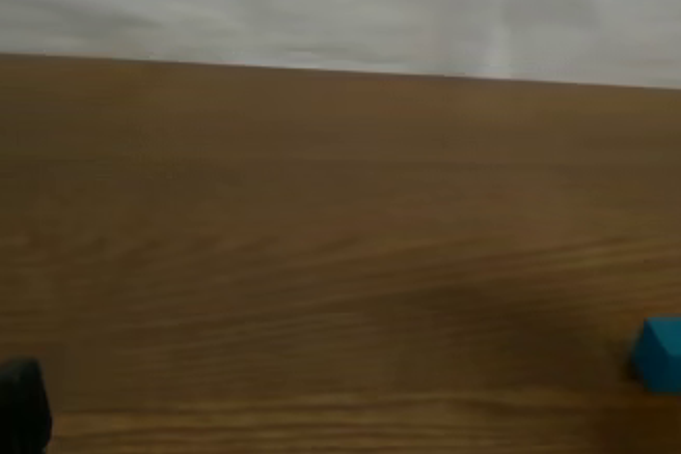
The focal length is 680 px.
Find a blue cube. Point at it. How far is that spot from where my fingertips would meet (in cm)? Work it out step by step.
Where the fingertips would meet: pixel (364, 405), depth: about 9.6 cm
Blue cube: pixel (671, 359), depth: about 33.2 cm
Ahead = object depth - fingertip depth = 33.2 - 9.6 = 23.6 cm
Right of the fingertips: about 15.3 cm
Down from the fingertips: about 6.5 cm
Straight-line distance = sqrt(ahead^2 + right^2 + down^2) = sqrt(23.6^2 + 15.3^2 + 6.5^2) = 28.9 cm
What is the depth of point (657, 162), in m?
0.57
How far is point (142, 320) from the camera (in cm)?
34.0
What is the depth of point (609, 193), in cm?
51.0
